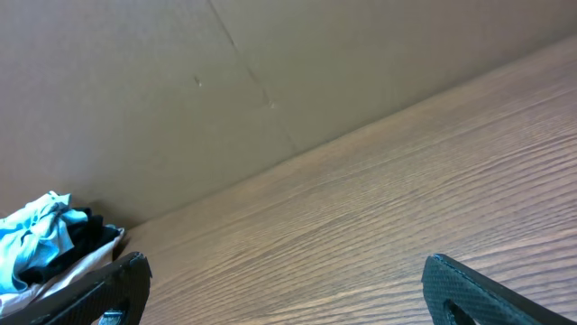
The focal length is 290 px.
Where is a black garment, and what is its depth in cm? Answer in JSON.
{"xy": [91, 236], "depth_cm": 64.3}
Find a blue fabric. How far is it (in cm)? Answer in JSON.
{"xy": [34, 238], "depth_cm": 53.6}
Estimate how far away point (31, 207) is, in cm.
59.1
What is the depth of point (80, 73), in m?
0.570
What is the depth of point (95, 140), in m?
0.650
